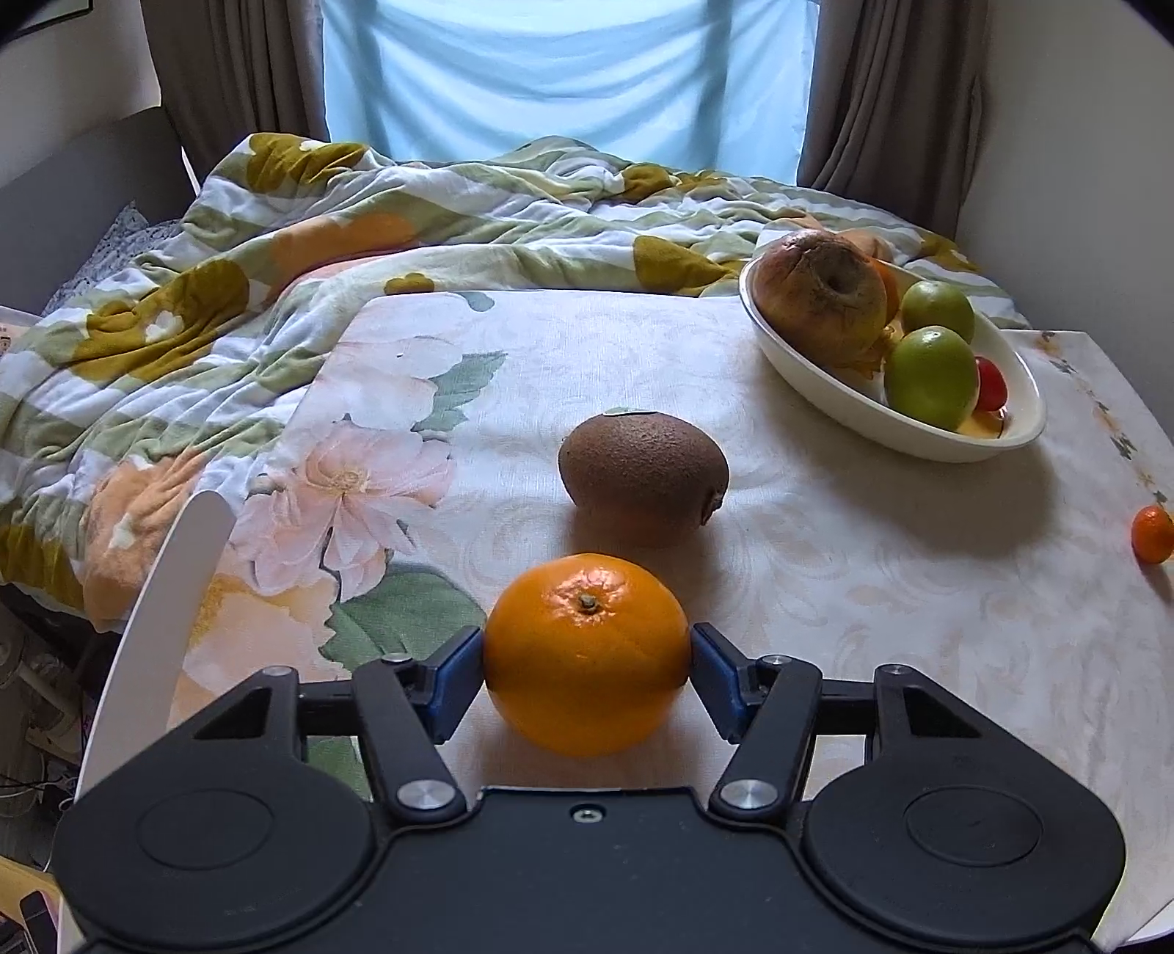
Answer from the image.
required jaw opening for the kiwi (cm)	5.8
the green apple at <931, 372> distance from lens (cm)	21.4
the big orange at <585, 637> grasp width (cm)	5.1
the cream oval bowl vs the big orange at <585, 637> nearer	big orange
